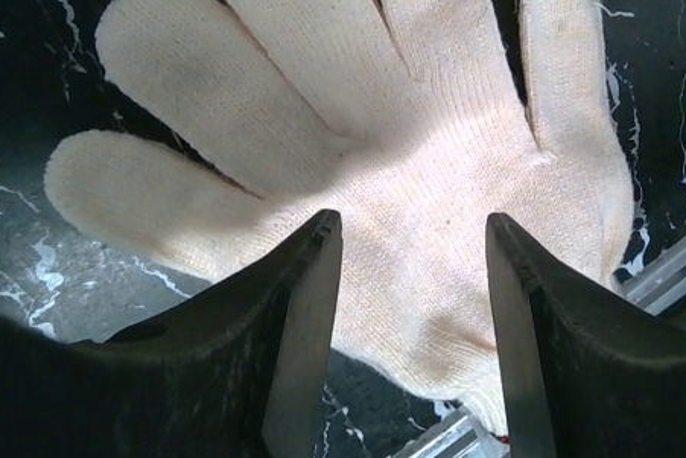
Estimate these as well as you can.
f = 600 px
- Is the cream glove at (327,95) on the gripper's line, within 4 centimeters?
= Yes.
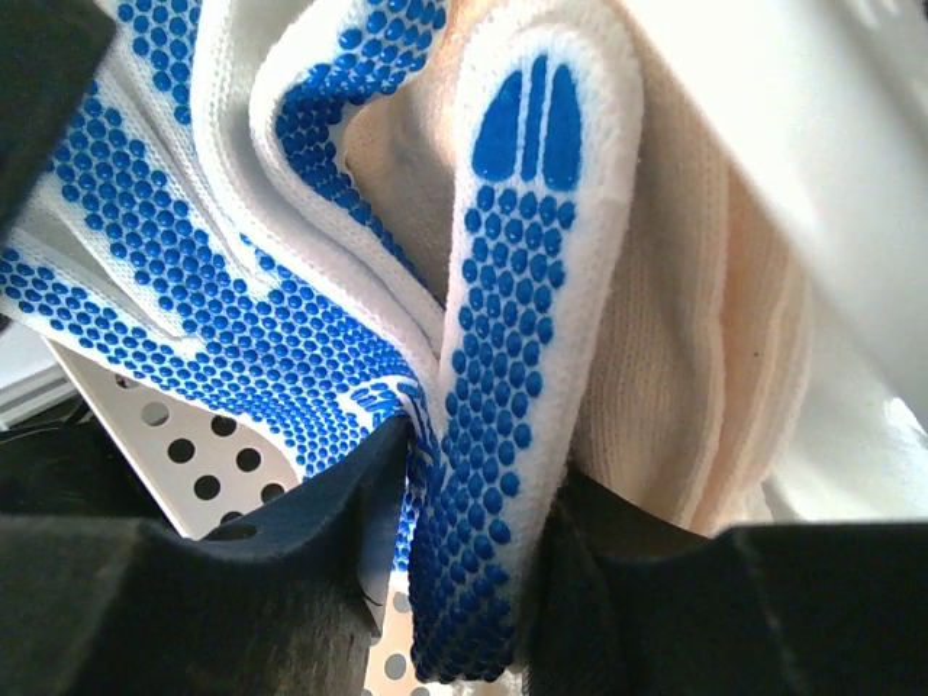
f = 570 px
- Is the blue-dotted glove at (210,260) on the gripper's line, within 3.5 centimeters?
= No.
